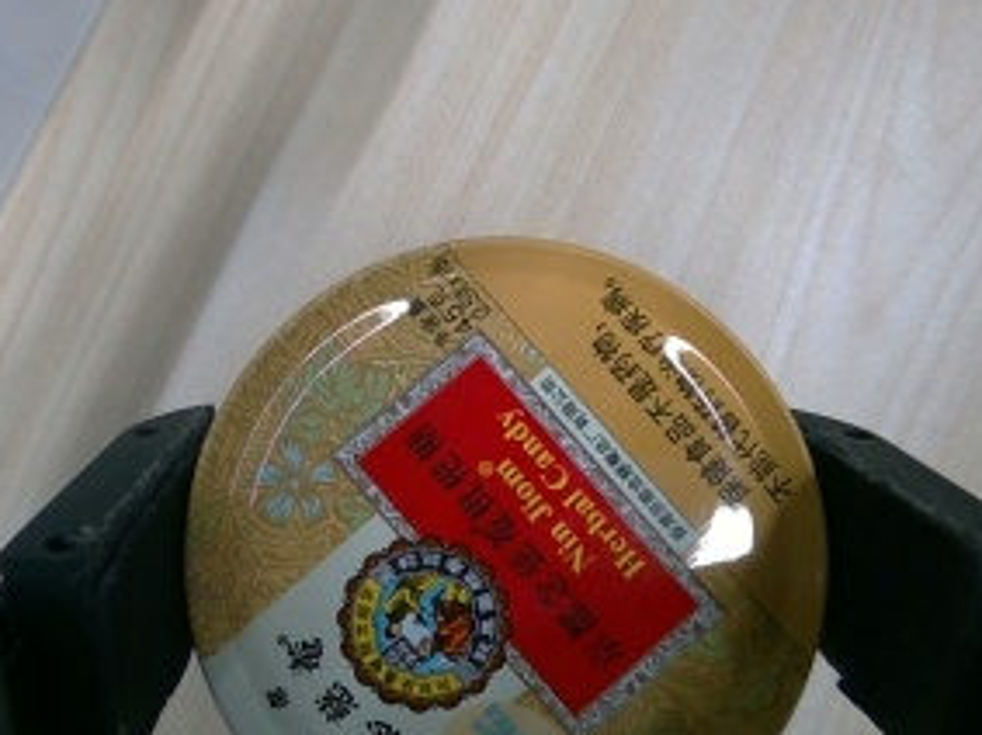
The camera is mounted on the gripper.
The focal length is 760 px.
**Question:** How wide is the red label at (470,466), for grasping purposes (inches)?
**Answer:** 0.5 in.

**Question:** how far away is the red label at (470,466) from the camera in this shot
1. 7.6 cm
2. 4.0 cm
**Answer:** 1.

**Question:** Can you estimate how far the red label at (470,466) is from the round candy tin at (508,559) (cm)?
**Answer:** 1.0 cm.

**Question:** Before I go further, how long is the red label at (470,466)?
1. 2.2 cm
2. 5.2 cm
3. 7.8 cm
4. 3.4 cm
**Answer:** 4.

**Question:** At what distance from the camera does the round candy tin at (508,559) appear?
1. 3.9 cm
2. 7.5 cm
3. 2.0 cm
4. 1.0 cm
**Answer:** 2.

